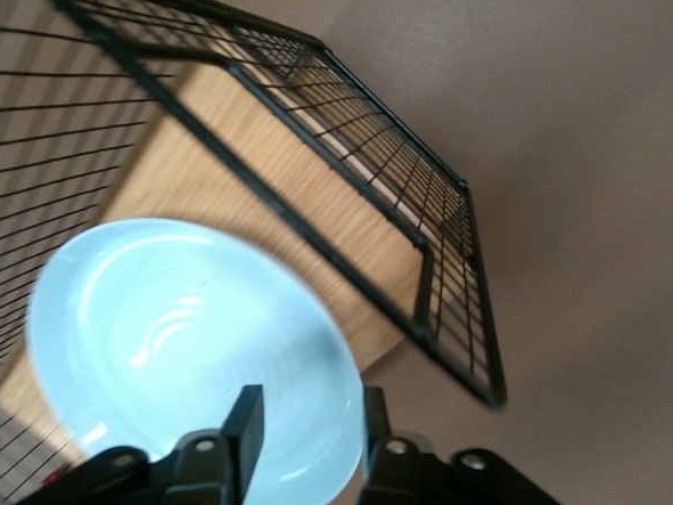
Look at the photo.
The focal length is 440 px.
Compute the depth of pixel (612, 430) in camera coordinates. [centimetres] Approx. 37 centimeters.
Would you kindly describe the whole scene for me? A glossy, pale blue plate sits at the lower left, with the two dark fingers of a gripper at its lower edge. Behind it are a light wooden board and a black wire frame that looks like a basket or rack. The background is a plain, brownish-grey surface, and the picture is slightly blurry.
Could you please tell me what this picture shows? A black robotic gripper is at a shiny light blue plate, next to a black wire basket or rack with a wooden panel.
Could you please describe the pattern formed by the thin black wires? The thin black wires cross one another to form a grid.
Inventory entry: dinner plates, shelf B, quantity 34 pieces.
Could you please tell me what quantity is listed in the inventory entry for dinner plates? 34 pieces
